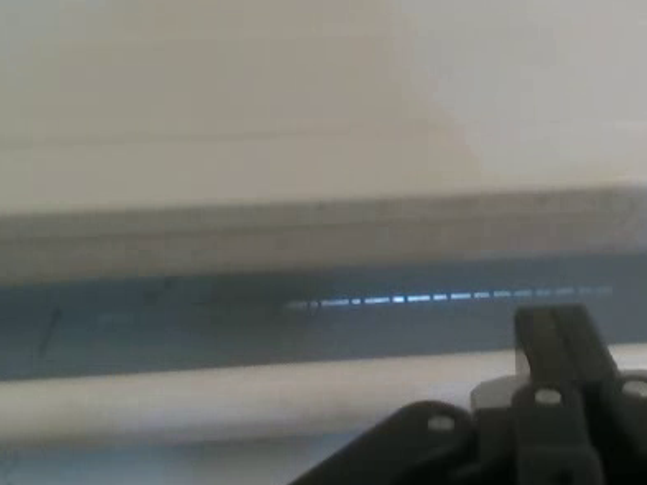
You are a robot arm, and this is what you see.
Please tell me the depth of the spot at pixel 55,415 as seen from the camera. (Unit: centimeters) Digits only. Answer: 26.2
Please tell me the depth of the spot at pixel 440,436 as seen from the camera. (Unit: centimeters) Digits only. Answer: 12.8
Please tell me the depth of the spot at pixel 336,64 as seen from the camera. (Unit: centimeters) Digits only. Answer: 28.5
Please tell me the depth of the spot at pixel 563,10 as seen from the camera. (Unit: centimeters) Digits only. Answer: 29.1
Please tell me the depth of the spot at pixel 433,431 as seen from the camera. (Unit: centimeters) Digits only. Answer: 12.9
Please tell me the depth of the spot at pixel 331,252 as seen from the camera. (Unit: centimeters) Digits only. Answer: 29.4
